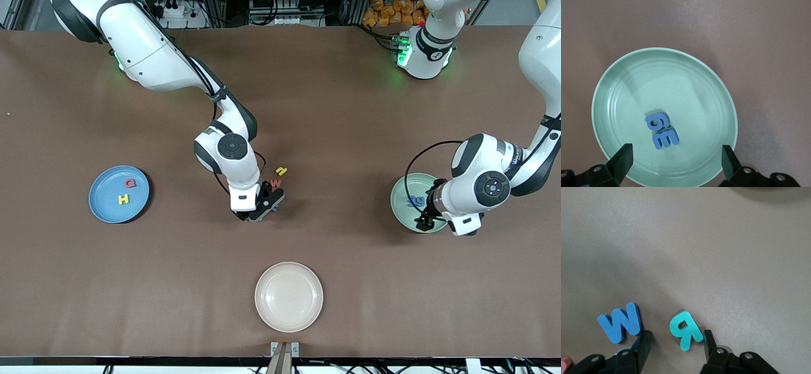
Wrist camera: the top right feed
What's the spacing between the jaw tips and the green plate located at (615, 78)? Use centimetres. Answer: 13.1
